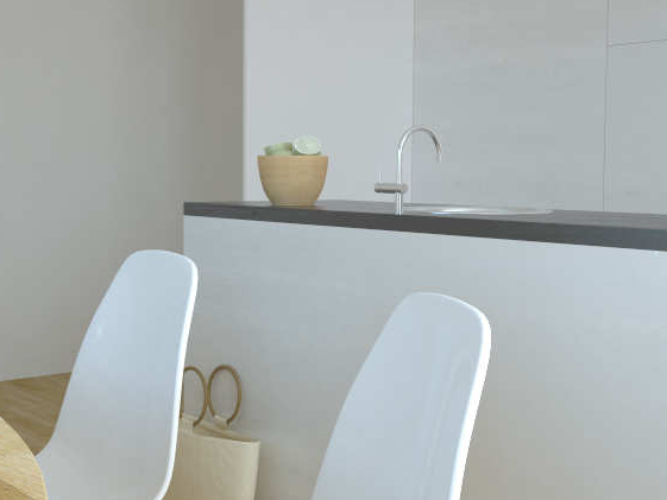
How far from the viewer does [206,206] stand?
3.11 metres

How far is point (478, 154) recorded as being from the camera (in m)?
4.68

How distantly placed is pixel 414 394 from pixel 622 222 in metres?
1.00

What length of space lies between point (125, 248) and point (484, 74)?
2.15 metres

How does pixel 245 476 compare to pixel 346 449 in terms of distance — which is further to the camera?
pixel 245 476

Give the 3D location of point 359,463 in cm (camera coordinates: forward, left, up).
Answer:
(141, -4, -29)

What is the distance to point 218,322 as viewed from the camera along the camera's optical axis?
10.1 feet

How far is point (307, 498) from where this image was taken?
9.15 ft

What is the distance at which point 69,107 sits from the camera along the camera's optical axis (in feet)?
17.5

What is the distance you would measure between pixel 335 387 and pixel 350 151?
2.23m

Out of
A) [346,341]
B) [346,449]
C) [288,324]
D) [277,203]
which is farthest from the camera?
[277,203]

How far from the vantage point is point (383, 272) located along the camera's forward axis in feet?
8.27

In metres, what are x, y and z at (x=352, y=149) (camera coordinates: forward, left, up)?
(4.76, -0.09, 0.46)

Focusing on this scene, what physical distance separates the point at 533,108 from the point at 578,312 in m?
2.48

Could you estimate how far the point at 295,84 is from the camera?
179 inches

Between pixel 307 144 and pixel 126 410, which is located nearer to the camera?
pixel 126 410

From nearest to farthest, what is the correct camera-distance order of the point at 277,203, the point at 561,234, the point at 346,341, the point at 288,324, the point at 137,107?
the point at 561,234 → the point at 346,341 → the point at 288,324 → the point at 277,203 → the point at 137,107

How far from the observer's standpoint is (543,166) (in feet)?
14.4

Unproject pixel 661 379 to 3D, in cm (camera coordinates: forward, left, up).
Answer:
(194, -61, -24)

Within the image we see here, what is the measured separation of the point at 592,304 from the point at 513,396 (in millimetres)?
293

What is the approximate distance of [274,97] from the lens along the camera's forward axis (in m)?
4.47

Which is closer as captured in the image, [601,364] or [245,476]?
[601,364]

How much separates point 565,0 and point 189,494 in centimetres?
254
